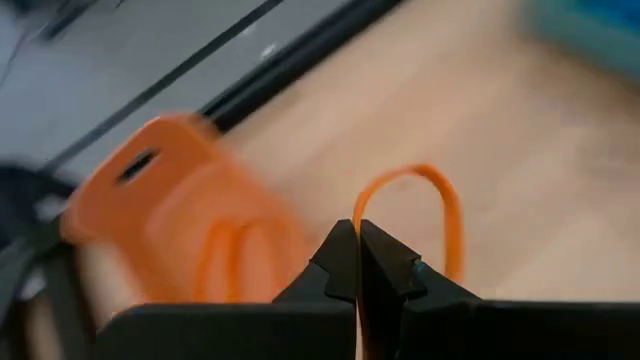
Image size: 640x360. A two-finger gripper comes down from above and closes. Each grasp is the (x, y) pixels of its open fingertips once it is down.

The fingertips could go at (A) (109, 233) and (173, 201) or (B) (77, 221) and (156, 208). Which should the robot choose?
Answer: B

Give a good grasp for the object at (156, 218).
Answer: [[218, 179], [250, 152]]

